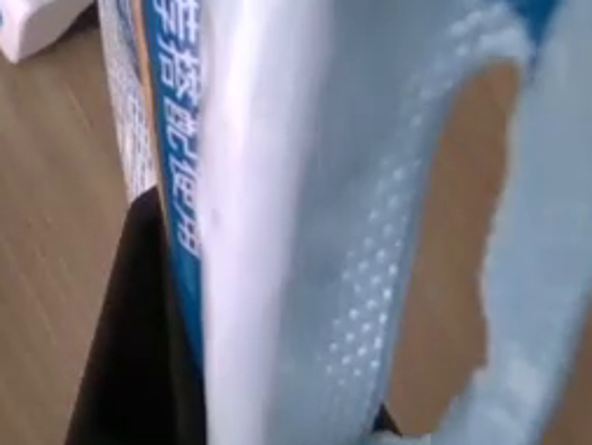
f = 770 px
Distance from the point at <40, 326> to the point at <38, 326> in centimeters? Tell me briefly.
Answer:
Looks like 0.1 cm.
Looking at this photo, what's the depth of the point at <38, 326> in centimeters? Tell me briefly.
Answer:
About 35.1 cm.
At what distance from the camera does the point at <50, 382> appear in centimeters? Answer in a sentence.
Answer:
It's roughly 34.6 cm from the lens.
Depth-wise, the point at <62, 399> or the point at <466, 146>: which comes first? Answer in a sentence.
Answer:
It's the point at <62, 399>.
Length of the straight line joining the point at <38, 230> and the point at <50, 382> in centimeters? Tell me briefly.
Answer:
~7.5 cm
